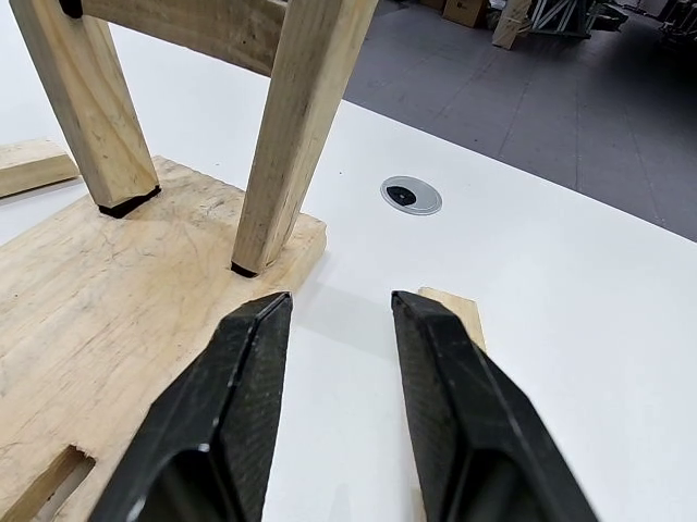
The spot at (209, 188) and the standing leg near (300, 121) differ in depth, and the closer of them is the standing leg near (300, 121).
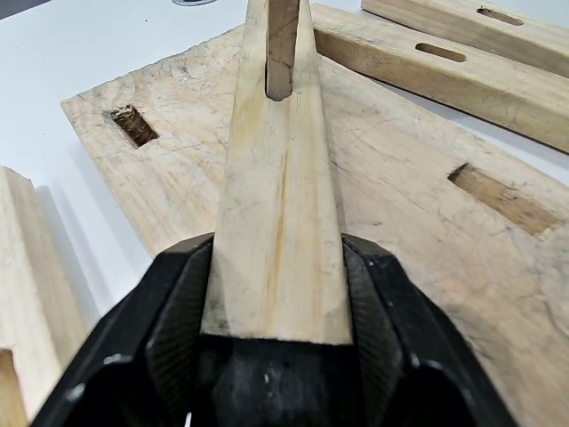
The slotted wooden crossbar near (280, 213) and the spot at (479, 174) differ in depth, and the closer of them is the slotted wooden crossbar near (280, 213).
